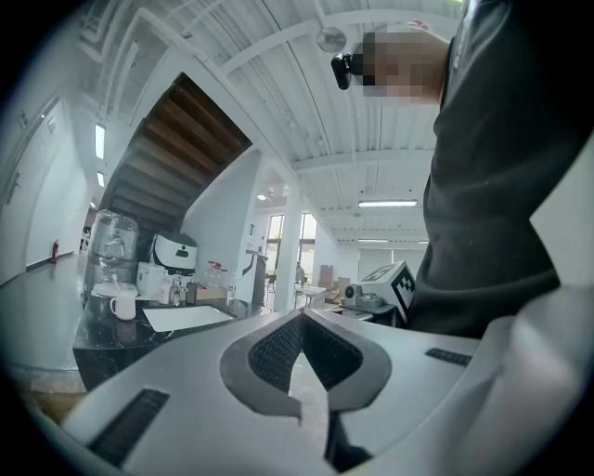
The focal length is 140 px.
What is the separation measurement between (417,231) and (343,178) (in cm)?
327.8

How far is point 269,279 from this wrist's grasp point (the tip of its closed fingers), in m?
3.601

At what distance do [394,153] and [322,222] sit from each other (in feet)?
8.556

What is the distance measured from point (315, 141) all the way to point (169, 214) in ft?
8.411

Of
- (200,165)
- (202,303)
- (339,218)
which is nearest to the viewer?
(202,303)

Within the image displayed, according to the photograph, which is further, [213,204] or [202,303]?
[213,204]

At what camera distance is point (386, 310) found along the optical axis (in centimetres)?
13.6

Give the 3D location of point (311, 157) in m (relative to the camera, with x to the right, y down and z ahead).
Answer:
(0.206, -1.300, 2.086)

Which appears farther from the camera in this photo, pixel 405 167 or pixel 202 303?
pixel 405 167

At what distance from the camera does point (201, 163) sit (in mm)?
1562

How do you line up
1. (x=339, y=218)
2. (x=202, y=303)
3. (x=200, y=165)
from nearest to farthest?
(x=202, y=303)
(x=200, y=165)
(x=339, y=218)

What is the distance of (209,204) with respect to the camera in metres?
1.847

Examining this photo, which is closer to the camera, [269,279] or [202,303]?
[202,303]

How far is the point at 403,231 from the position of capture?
384.5cm

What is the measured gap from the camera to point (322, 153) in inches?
77.60

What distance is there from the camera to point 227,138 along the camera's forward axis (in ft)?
4.919

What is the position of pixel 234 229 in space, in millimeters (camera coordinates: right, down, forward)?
(-767, -102, 1583)

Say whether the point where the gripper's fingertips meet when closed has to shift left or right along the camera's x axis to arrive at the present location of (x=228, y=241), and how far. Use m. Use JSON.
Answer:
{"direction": "left", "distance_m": 0.838}

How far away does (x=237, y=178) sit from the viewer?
1795 mm

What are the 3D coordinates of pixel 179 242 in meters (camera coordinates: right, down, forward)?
(-1.409, 0.053, 1.367)

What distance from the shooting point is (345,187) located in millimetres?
2727

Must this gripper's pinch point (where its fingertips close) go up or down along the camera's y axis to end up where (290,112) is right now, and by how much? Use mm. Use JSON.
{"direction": "up", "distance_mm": 1551}

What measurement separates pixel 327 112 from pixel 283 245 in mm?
1935

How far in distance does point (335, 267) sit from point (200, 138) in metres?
4.875

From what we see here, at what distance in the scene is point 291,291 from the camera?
2.136 meters

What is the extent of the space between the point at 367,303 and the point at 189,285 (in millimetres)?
961

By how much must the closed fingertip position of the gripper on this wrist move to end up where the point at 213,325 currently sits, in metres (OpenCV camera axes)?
(-0.449, 0.405, 0.484)
